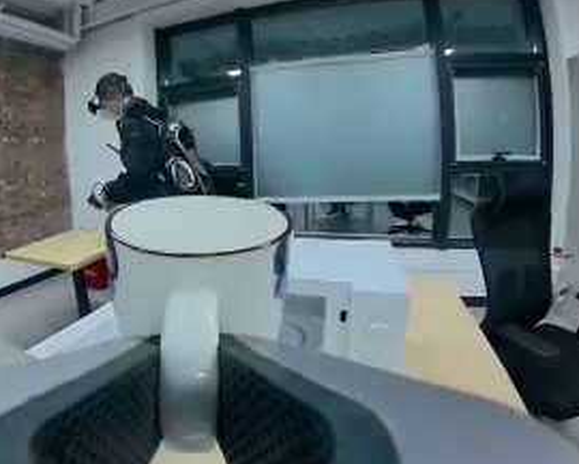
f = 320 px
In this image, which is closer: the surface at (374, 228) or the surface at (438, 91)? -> The surface at (438, 91)
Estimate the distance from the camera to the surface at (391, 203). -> 3.04 m
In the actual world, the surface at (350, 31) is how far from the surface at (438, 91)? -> 0.95 m
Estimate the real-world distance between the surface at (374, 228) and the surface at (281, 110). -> 1.38 m
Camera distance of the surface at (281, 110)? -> 2.93 m
